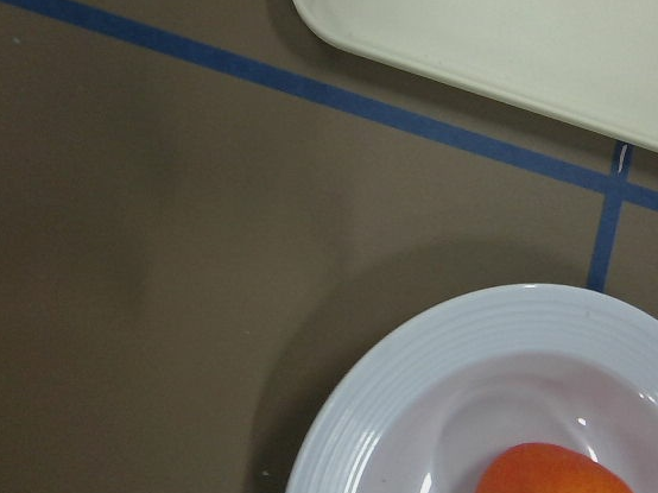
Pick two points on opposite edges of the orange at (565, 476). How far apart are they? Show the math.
Real size ≈ 5.6 cm
Edges: (481, 476), (618, 476)
Size in pixels = 618 − 481 = 137 px
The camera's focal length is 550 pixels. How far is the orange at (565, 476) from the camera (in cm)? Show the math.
Distance = focal length × real size / size in pixels = 550 × 5.6 / 137 = 22.5 cm
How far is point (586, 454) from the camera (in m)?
0.260
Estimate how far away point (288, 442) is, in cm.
25.1
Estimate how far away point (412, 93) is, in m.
0.272
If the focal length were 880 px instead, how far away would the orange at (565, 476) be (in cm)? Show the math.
Distance = focal length × real size / size in pixels = 880 × 5.6 / 137 = 36.0 cm
